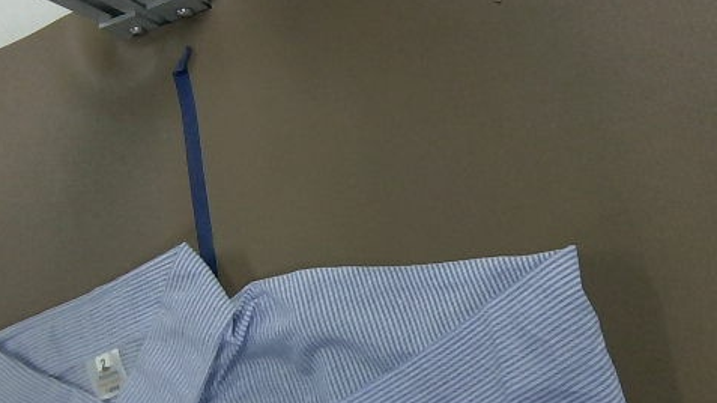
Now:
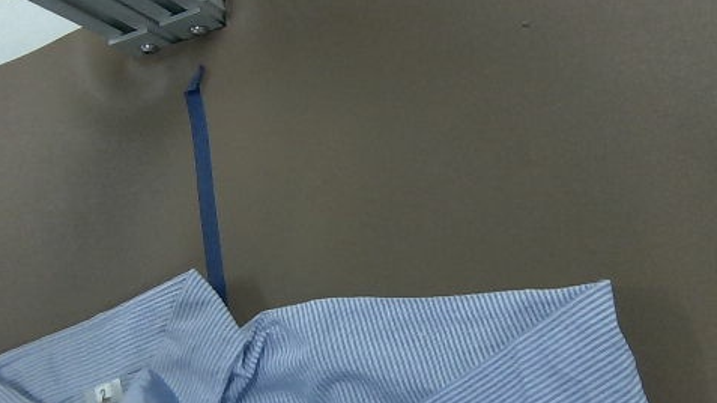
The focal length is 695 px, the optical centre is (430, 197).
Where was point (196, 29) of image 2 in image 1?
[182, 11]
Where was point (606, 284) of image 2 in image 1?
[572, 249]
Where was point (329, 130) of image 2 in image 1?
[312, 107]
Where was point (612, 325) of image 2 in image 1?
[577, 288]
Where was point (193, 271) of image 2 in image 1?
[184, 245]
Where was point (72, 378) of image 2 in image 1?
[74, 349]
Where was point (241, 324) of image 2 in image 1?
[231, 294]
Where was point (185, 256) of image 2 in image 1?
[177, 230]
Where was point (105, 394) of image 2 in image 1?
[105, 364]
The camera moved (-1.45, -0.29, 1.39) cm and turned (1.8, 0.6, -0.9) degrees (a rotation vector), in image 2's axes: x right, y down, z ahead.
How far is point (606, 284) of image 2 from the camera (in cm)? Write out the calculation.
In image 1: (572, 249)
Lens distortion: small
Corrected for the turn = (572, 249) rotated by (-1.8, -0.6, 0.9) degrees = (564, 273)
Disparity in x = 564 - 606 = -42 px
Pixels from centre = 564 - 430 = 134 px
Depth = (focal length * move right - pixels from centre * move ahead) / disparity = (695 * (-1.45) - 134 * 1.39) / (-42) = (-1007.75 - 186.26) / (-42) = -1194.01 / (-42) = 28.4 cm
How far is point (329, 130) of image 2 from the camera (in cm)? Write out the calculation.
In image 1: (312, 107)
Lens distortion: small
Corrected for the turn = (312, 107) rotated by (-1.8, -0.6, 0.9) degrees = (306, 127)
Disparity in x = 306 - 329 = -23 px
Pixels from centre = 306 - 430 = -124 px
Depth = (focal length * move right - pixels from centre * move ahead) / disparity = (695 * (-1.45) - (-124) * 1.39) / (-23) = (-1007.75 - (-172.36)) / (-23) = -835.39 / (-23) = 36.3 cm
